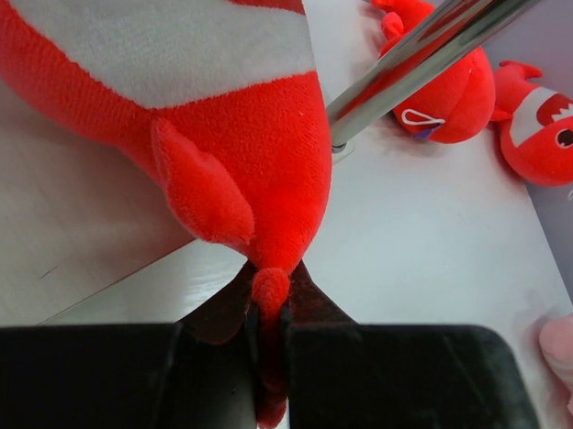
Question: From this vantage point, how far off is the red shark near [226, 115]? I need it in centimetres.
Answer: 12.0

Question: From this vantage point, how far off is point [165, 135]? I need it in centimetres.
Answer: 11.4

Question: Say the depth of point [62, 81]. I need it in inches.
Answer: 4.3

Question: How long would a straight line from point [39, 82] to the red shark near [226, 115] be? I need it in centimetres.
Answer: 5.7

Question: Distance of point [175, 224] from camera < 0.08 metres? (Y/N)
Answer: N

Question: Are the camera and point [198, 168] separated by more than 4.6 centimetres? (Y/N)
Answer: Y

